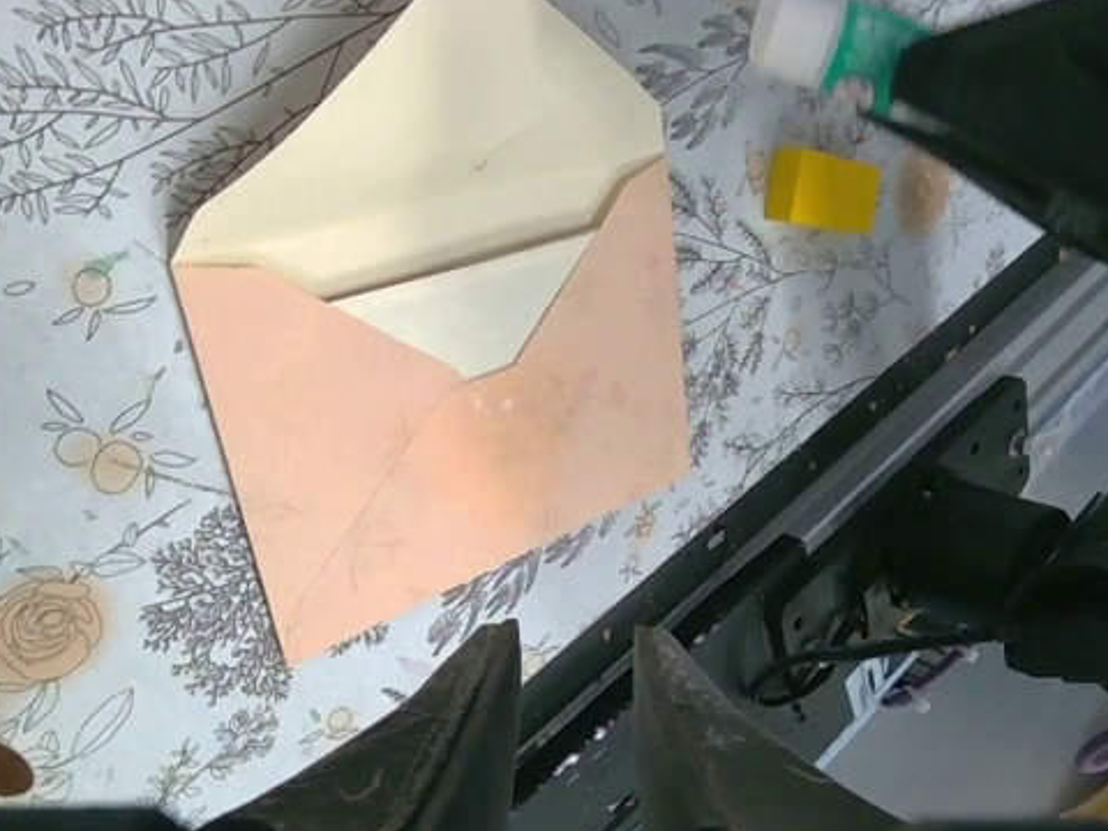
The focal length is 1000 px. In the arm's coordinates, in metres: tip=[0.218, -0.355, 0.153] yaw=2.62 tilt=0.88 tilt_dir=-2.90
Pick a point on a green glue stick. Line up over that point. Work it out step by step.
Green glue stick: pixel (827, 42)
Spot straight below the gripper: (206, 463)
Error right in the image ≈ 0.100 m
Error up in the image ≈ 0.095 m
Image right, in the arm's axes = (cos(yaw), sin(yaw)) = (cos(2.62), sin(2.62)) = (-0.867, 0.498)
Image up, in the arm's axes = (-sin(yaw), cos(yaw)) = (-0.498, -0.867)
Move = error right × image right + error up × image up = 0.100 × (-0.867, 0.498) + 0.095 × (-0.498, -0.867) = (-0.134, -0.033) m
New position = tip + move = (0.218, -0.355) + (-0.134, -0.033) = (0.084, -0.388) m
Distance to move = √((-0.134)² + (-0.033)²) = 0.138 m
Lined up before moving (within 0.02 m)? 0.138 ≥ 0.02, so no
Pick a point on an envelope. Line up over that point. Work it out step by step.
Envelope: pixel (425, 268)
Spot straight below the gripper: (206, 463)
Error right in the image ≈ 0.066 m
Error up in the image ≈ 0.045 m
Image right, in the arm's axes = (cos(yaw), sin(yaw)) = (cos(2.62), sin(2.62)) = (-0.867, 0.498)
Image up, in the arm's axes = (-sin(yaw), cos(yaw)) = (-0.498, -0.867)
Move = error right × image right + error up × image up = 0.066 × (-0.867, 0.498) + 0.045 × (-0.498, -0.867) = (-0.080, -0.006) m
New position = tip + move = (0.218, -0.355) + (-0.080, -0.006) = (0.138, -0.361) m
Distance to move = √((-0.080)² + (-0.006)²) = 0.080 m
Lined up before moving (within 0.02 m)? 0.080 ≥ 0.02, so no
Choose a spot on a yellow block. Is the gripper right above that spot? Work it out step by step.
Yellow block: pixel (827, 188)
Spot straight below the gripper: (206, 463)
Error right in the image ≈ 0.226 m
Error up in the image ≈ 0.068 m
Image right, in the arm's axes = (cos(yaw), sin(yaw)) = (cos(2.62), sin(2.62)) = (-0.867, 0.498)
Image up, in the arm's axes = (-sin(yaw), cos(yaw)) = (-0.498, -0.867)
Move = error right × image right + error up × image up = 0.226 × (-0.867, 0.498) + 0.068 × (-0.498, -0.867) = (-0.230, 0.054) m
New position = tip + move = (0.218, -0.355) + (-0.230, 0.054) = (-0.012, -0.301) m
Distance to move = √((-0.230)² + 0.054²) = 0.236 m
Lined up (within 0.02 m)? 0.236 ≥ 0.02, so no
